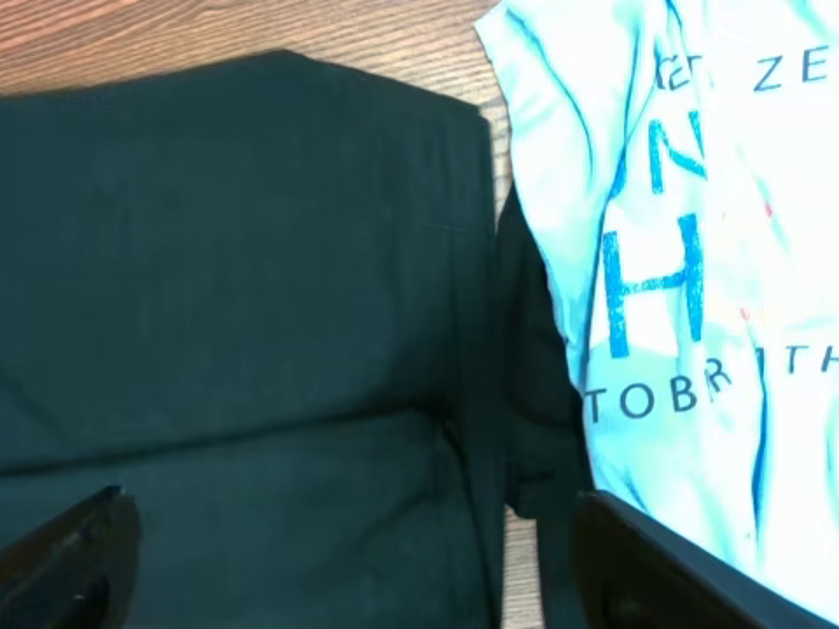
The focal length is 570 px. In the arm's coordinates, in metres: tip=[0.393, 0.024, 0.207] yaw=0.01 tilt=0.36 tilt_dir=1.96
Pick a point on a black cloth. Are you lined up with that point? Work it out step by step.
Black cloth: at (145, 276)
Where the gripper would land: (410, 343)
Error right in the picture ≈ -0.149 m
Error up in the picture ≈ 0.033 m
Picture right, in the arm's axes = (cos(yaw), sin(yaw)) = (cos(0.01), sin(0.01)) = (1.000, 0.010)
Picture up, in the arm's axes = (-sin(yaw), cos(yaw)) = (-0.010, 1.000)
Move = error right · picture right + error up · picture up = -0.149 · (1.000, 0.010) + 0.033 · (-0.010, 1.000) = (-0.149, 0.032) m
New position = tip + move = (0.393, 0.024) + (-0.149, 0.032) = (0.244, 0.056) m
Length of the move = √((-0.149)² + 0.032²) = 0.152 m
Lined up (within 0.02 m)? 0.152 ≥ 0.02, so no
